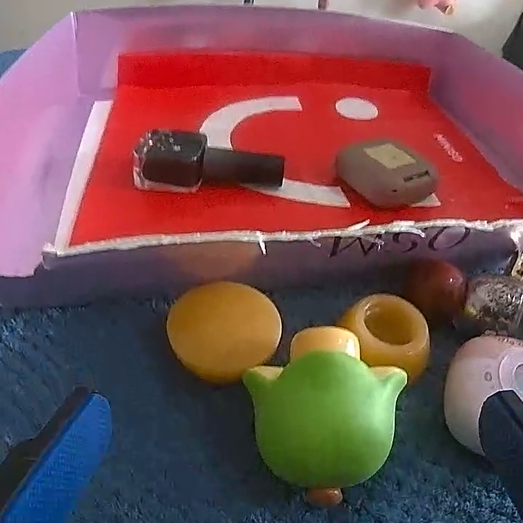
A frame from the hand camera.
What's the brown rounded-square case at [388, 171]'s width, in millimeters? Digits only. 52
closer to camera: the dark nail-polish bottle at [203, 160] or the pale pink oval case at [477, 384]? pale pink oval case
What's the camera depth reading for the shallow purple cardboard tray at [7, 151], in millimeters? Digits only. 163
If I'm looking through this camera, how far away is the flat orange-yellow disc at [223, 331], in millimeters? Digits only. 142
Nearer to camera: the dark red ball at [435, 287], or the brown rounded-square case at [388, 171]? dark red ball
